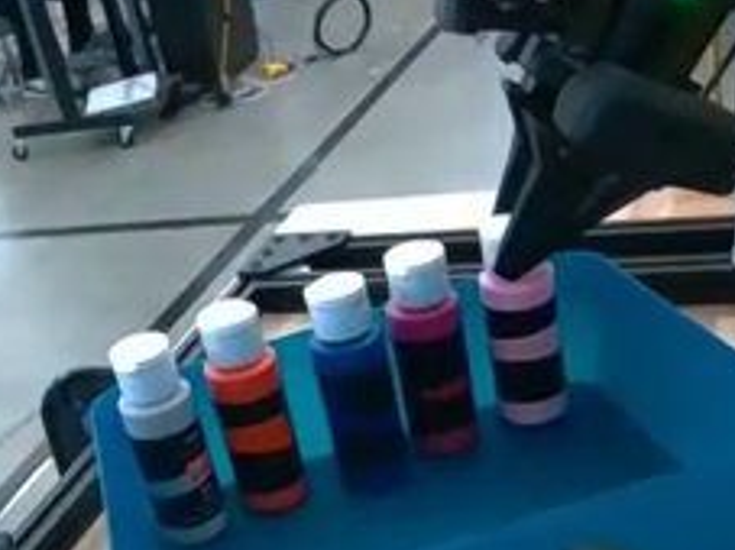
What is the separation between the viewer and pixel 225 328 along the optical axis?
45.5 centimetres

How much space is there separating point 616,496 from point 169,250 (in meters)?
2.85

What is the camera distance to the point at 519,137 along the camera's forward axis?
50.0 cm

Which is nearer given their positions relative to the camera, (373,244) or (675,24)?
(675,24)

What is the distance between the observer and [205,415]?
50.3 cm

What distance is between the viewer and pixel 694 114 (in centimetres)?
38.9

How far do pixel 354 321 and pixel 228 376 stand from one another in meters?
0.06

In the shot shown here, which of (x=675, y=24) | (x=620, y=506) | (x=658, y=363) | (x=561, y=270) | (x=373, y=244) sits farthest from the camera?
(x=373, y=244)

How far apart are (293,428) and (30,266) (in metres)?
2.90

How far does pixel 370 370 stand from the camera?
47.1cm

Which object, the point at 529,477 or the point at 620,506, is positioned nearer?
the point at 620,506

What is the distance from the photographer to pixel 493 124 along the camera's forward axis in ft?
11.63

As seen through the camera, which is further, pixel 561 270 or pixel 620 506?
pixel 561 270

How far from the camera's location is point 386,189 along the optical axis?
3.22 meters

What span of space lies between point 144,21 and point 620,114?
4.25 metres

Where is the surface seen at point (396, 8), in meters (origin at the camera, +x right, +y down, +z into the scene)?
(0.107, -1.226, 5.134)

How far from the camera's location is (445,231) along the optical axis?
0.72m

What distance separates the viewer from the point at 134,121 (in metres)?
4.38

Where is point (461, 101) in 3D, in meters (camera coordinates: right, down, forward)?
(0.302, -0.585, 3.810)

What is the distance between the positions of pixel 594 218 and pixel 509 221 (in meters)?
0.03

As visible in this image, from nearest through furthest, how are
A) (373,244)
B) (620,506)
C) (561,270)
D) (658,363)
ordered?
1. (620,506)
2. (658,363)
3. (561,270)
4. (373,244)

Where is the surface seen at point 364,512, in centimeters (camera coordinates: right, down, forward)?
(-0.2, 11.0, 48.0)

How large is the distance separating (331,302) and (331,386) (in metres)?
0.04
